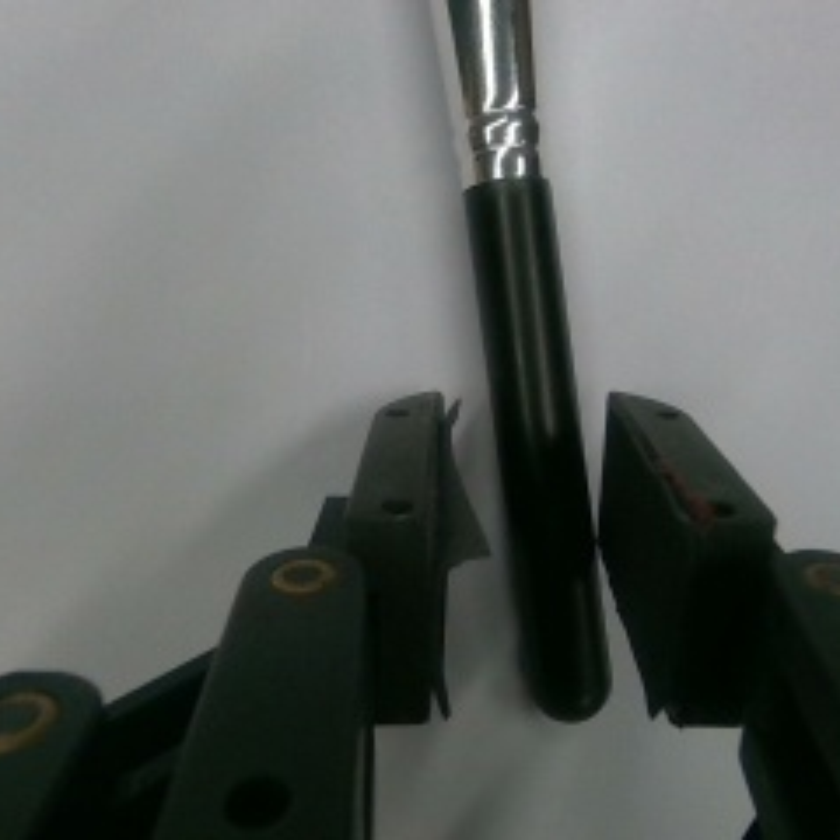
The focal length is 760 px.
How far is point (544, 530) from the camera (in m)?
0.09
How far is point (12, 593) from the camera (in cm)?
10.2
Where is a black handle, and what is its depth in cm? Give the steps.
Pixel: (509, 208)
Edge pixels: (506, 179), (574, 717)
Apparent span = sqrt((574 - 506)^2 + (717 - 179)^2) = 542 px
Real span ≈ 6.6 cm
Depth = focal length * real span / apparent span = 760 * 6.6 / 542 = 9.3 cm
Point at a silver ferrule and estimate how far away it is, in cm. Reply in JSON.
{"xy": [474, 61], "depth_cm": 9.0}
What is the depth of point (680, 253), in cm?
11.8
